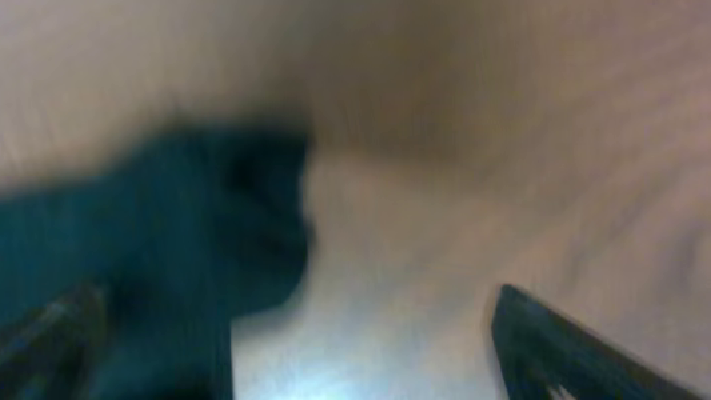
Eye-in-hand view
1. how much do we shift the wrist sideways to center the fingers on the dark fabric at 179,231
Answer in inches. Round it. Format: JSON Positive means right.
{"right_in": -2}
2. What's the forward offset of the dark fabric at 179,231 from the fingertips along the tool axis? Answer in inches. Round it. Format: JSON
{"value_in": 3}
